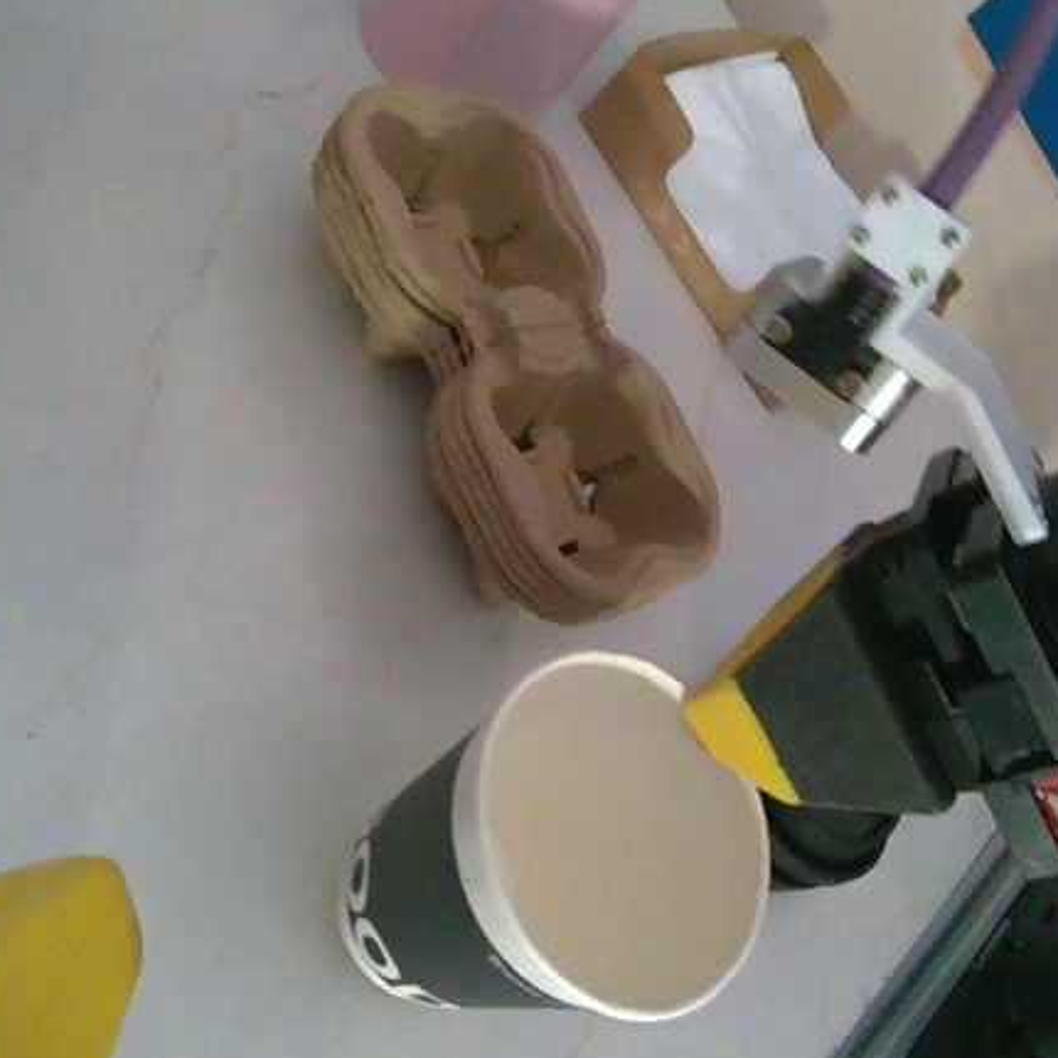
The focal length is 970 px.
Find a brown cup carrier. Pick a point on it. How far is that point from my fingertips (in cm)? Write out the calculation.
Where the fingertips would meet: at (615, 902), depth ≈ 9.4 cm
Brown cup carrier: at (567, 468), depth ≈ 39.6 cm
Forward = object depth - fingertip depth = 39.6 - 9.4 = 30.2 cm
Right of the fingertips ≈ -1.5 cm
Down from the fingertips ≈ -6.5 cm
Distance = √(forward² + right² + down²) = √(30.2² + (-1.5)² + (-6.5)²) = 30.9 cm
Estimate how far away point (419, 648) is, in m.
0.35
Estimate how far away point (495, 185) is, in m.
0.40
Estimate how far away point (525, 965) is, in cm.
20.9
